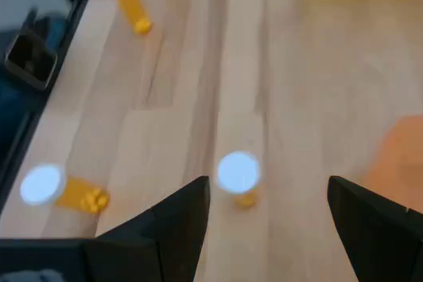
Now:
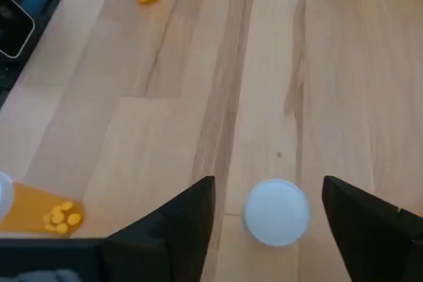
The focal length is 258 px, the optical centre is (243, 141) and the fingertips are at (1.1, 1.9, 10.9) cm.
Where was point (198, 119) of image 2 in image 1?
[188, 123]
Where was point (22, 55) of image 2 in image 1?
[49, 85]
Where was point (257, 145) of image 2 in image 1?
[234, 137]
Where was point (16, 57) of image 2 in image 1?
[45, 87]
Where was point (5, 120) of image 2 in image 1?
[42, 134]
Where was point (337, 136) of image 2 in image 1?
[294, 128]
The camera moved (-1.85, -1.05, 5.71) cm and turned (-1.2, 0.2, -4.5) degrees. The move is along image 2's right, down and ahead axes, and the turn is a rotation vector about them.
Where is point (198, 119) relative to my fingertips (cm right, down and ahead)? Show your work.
Same point in image 1: (188, 123)
Lens distortion: small
Corrected for the turn = (188, 123) rotated by (1.2, -0.2, 4.5) degrees = (189, 113)
Shift in x = 189 - 198 = -9 px, too small to triangulate
Estimated depth ≈ 18.9 cm
Right of the camera = (x - centre x) × depth / focal length = (198 - 243) × 18.9 / 258 = -3.3 cm
Down from the camera = (y - centre y) × depth / focal length = (119 - 141) × 18.9 / 258 = -1.6 cm
Offset = (right, down, depth) - fingertips = (-3.3, -1.6, 18.9) - (1.1, 1.9, 10.9) = (-4.4, -3.5, 8.0) cm
If I closed now, would that point be between the fingertips? no
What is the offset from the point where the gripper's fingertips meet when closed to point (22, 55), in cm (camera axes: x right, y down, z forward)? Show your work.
Same point in image 1: (49, 85)
Lens distortion: small
Corrected for the turn = (49, 85) rotated by (1.2, -0.2, 4.5) degrees = (52, 64)
Shift in x = 52 - 22 = 30 px
Pixels from centre = 52 - 243 = -191 px
Depth = (focal length × move right - pixels from centre × move ahead) / shift = (258 × (-1.85) - (-191) × 5.71) / 30 = (-477.3 - (-1090.61)) / 30 = 613.31 / 30 = 20.4 cm
Right of the camera ≈ -17.7 cm
Down from the camera ≈ -6.9 cm
Offset = (right, down, depth) - fingertips = (-17.7, -6.9, 20.4) - (1.1, 1.9, 10.9) = (-18.8, -8.8, 9.5) cm
If I closed now, would that point be between the fingertips? no
